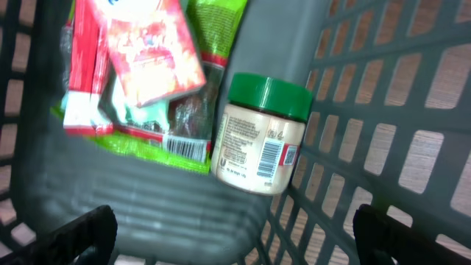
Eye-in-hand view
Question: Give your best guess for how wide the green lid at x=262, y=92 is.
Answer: 21 mm

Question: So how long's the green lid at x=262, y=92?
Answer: 62 mm

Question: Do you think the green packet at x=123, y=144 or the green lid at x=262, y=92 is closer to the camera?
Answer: The green lid

